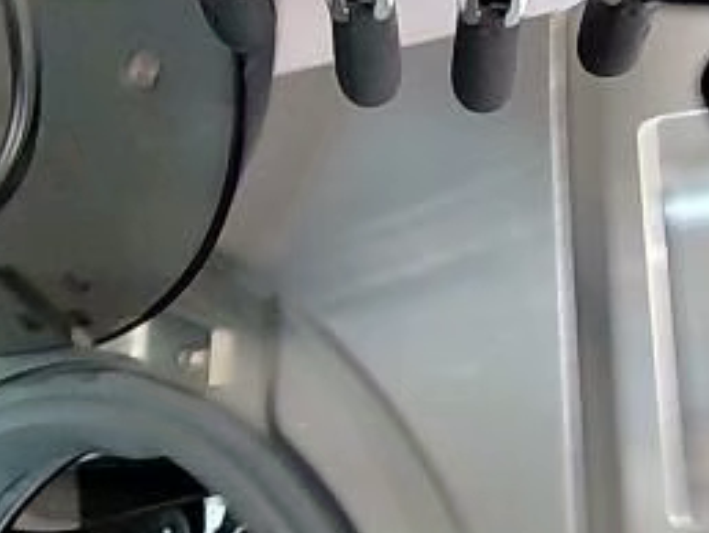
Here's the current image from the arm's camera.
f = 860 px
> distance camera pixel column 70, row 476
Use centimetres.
47.2 cm.
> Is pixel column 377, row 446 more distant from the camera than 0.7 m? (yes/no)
No.
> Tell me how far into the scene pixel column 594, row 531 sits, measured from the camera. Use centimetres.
26.3 cm.
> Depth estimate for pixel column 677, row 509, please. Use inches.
9.9 in.
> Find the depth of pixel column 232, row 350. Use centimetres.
35.1 cm.
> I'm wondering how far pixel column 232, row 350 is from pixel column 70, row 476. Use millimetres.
173 mm.
